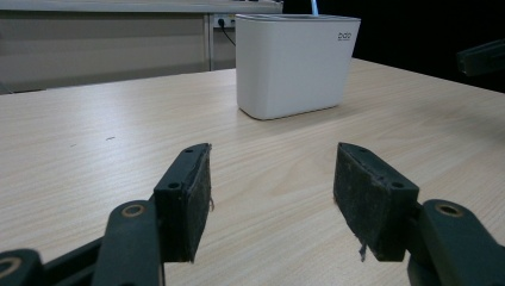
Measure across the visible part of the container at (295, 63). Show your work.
True size ≈ 14.3 cm
Edges: (236, 66), (348, 66)
Apparent size = 348 - 236 = 112 px
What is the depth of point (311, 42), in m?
0.283
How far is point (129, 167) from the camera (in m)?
0.219
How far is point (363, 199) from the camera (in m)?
0.080
